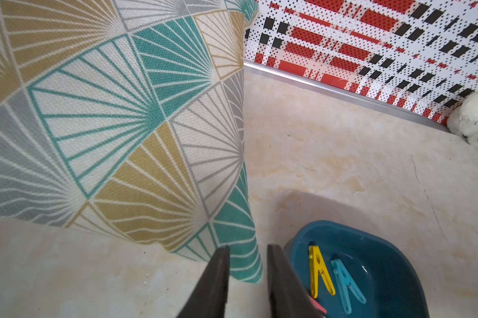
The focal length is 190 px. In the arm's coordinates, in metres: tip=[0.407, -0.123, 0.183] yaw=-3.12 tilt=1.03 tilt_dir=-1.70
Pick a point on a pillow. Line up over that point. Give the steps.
Pillow: pixel (105, 113)
Spot straight below the gripper: (213, 265)
Offset right in the picture ≈ -0.093 m
Offset up in the picture ≈ 0.079 m
Picture right, in the arm's axes = (cos(yaw), sin(yaw)) = (cos(-3.12), sin(-3.12)) = (-1.000, -0.022)
Picture up, in the arm's axes = (-sin(yaw), cos(yaw)) = (0.022, -1.000)
Move = offset right × picture right + offset up × picture up = -0.093 × (-1.000, -0.022) + 0.079 × (0.022, -1.000) = (0.095, -0.077) m
New position = tip + move = (0.407, -0.123) + (0.095, -0.077) = (0.502, -0.200) m
Length of the move = √(0.095² + (-0.077)²) = 0.122 m
Lined up already (within 0.02 m)? 0.122 ≥ 0.02, so no
